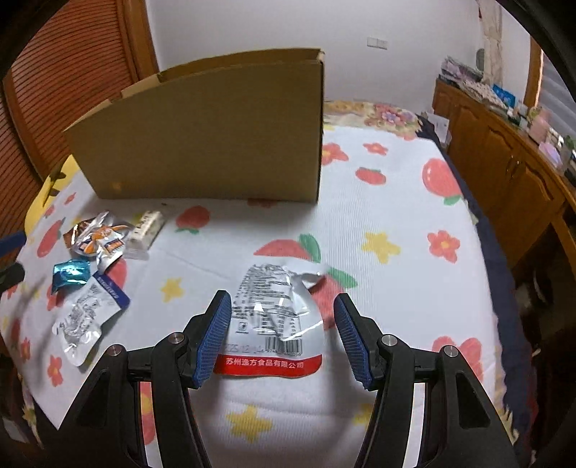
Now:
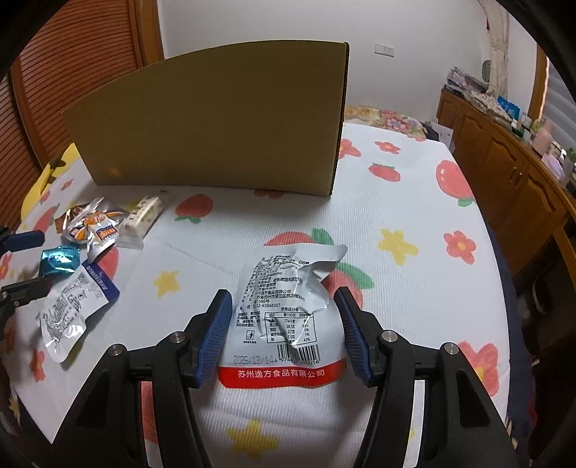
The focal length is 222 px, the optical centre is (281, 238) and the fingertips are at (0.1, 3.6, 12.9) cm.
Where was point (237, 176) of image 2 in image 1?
[231, 188]
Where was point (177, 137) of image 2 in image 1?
[173, 155]
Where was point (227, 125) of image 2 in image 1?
[217, 143]
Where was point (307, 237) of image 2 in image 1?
[295, 242]
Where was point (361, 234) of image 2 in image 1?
[346, 237]
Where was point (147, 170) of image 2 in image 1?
[147, 185]
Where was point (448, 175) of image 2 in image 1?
[434, 174]
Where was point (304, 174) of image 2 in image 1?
[291, 184]
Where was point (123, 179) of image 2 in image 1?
[125, 193]
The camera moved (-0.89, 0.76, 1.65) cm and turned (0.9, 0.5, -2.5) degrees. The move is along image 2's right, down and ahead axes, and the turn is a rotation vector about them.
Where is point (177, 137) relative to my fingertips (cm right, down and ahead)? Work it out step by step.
Same point in image 1: (173, 155)
Lens distortion: too large to triangulate
Estimated depth ≈ 15.3 cm
Right of the camera ≈ -8.5 cm
Down from the camera ≈ -8.2 cm
From the fingertips = (right, down, depth) − fingertips = (-8.5, -8.2, 15.3) − (0.1, 3.6, 12.9) = (-8.6, -11.8, 2.4) cm
Is that point where the fingertips would close? no
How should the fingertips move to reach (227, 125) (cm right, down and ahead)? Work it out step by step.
Same point in image 1: (217, 143)
Lens distortion: too large to triangulate
Estimated depth ≈ 14.1 cm
Right of the camera ≈ -3.9 cm
Down from the camera ≈ -8.1 cm
From the fingertips = (right, down, depth) − fingertips = (-3.9, -8.1, 14.1) − (0.1, 3.6, 12.9) = (-4.0, -11.7, 1.2) cm
Is that point where the fingertips would close? no
